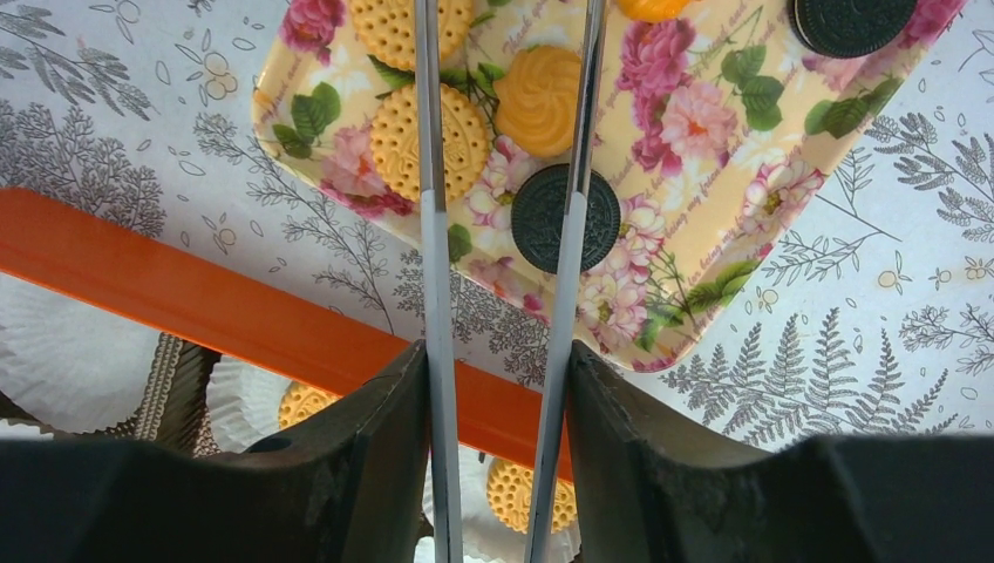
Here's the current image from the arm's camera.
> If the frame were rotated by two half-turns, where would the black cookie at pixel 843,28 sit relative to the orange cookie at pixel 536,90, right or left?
Right.
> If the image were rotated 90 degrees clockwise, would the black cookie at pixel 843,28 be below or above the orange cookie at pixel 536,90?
Below.
